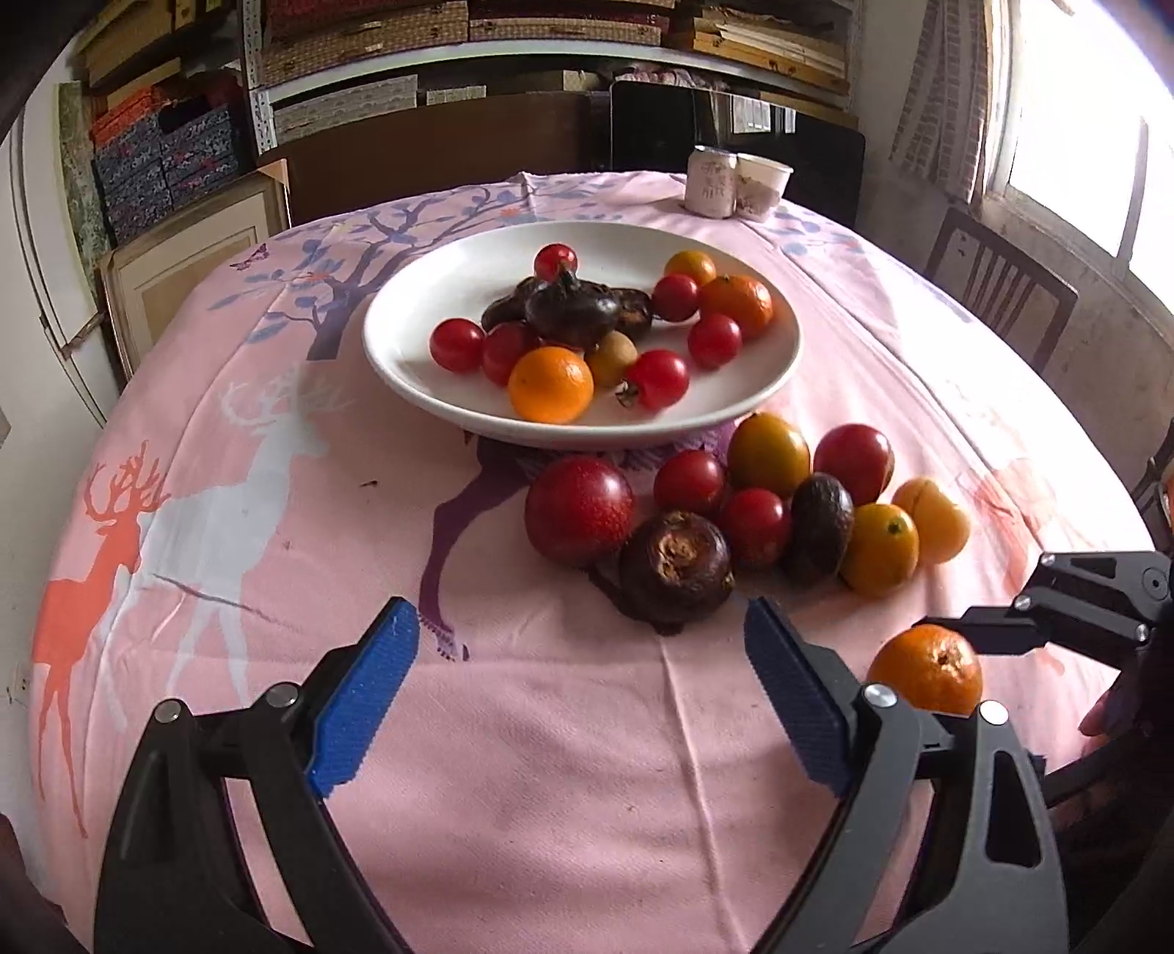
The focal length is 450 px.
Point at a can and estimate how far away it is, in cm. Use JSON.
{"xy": [711, 183], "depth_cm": 44.7}
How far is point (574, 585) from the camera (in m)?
0.165
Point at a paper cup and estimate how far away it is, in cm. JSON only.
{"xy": [760, 177], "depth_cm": 43.5}
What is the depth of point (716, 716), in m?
0.131
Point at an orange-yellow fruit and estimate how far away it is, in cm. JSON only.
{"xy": [943, 525], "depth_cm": 14.7}
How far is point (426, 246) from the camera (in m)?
0.391
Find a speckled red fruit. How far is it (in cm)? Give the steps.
Pixel: (580, 505)
Edges: (579, 456), (579, 566)
Span in pixels = 566 - 456 = 110 px
True span ≈ 3.9 cm
Distance from the camera = focal length · true span / span in pixels = 450 · 3.9 / 110 = 16.0 cm
